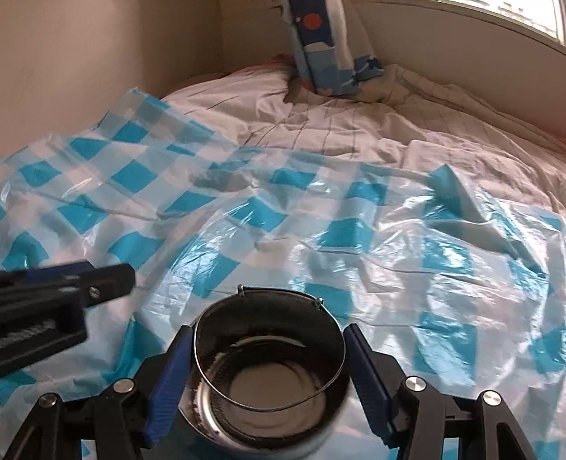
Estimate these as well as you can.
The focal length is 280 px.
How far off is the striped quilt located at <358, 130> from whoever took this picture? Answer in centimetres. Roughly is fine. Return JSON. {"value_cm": 57}
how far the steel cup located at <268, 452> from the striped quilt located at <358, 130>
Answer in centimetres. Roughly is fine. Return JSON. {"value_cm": 60}
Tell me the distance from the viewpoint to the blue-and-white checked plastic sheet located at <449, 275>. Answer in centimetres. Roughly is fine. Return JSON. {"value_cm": 23}
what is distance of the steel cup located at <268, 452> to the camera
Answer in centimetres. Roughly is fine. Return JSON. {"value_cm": 9}
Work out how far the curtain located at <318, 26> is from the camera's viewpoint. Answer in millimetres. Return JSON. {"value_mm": 649}
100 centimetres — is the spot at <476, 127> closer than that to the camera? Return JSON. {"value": true}
